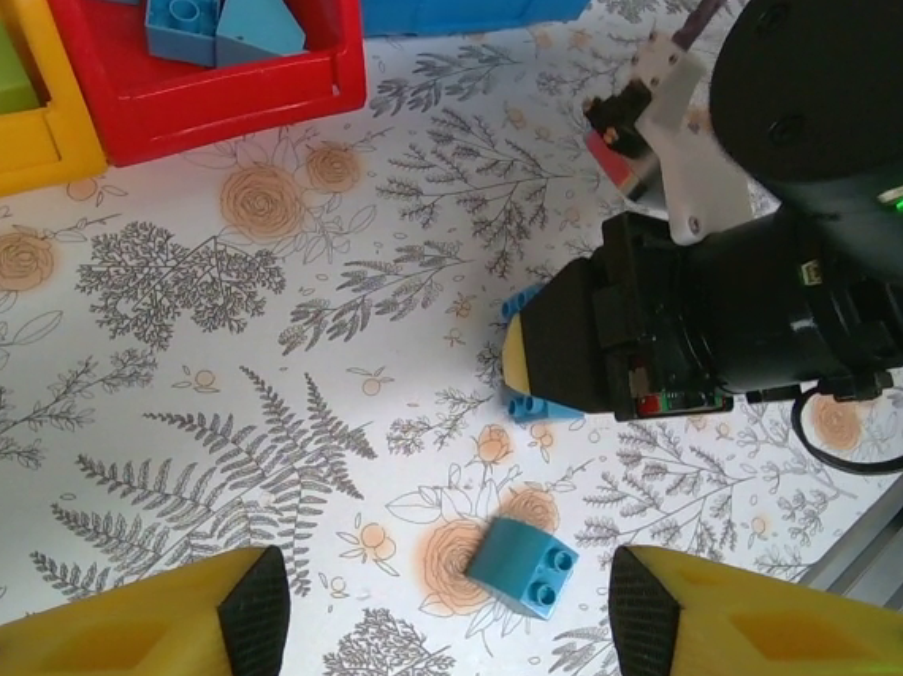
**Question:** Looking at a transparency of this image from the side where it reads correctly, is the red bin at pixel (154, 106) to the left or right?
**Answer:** left

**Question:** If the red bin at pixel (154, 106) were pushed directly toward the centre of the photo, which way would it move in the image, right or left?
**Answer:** right

